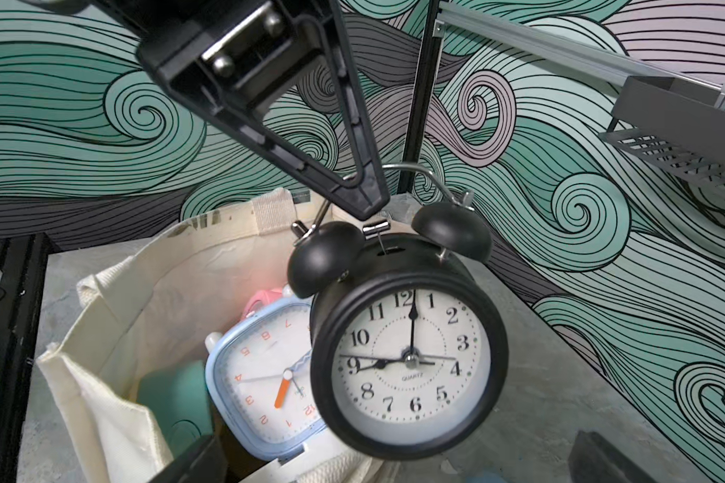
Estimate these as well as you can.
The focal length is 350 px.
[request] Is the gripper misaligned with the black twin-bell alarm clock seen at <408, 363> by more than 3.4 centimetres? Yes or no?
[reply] no
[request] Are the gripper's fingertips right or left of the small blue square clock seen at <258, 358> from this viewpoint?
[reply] right
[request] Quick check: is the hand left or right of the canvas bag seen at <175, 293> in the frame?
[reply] right
